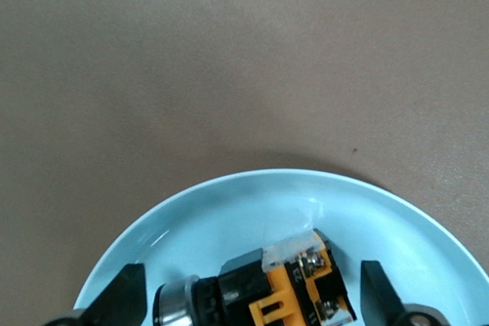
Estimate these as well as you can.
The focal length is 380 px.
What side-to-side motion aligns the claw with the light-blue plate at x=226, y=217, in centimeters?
1.2 centimeters left
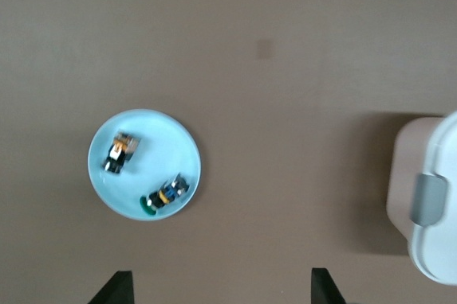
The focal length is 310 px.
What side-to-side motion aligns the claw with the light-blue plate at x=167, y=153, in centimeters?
11.8 centimeters left
